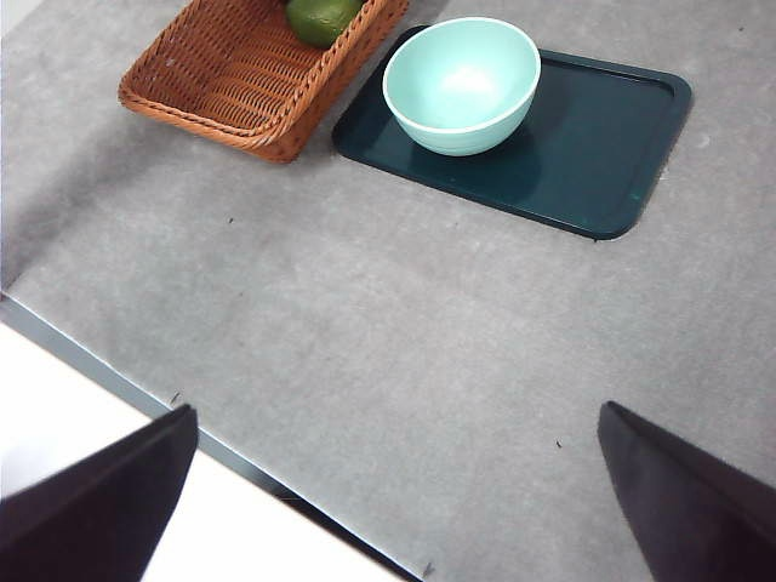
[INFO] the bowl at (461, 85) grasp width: 11.8 cm
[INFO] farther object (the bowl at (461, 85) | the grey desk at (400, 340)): the bowl
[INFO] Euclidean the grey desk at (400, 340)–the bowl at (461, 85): 22.8 cm
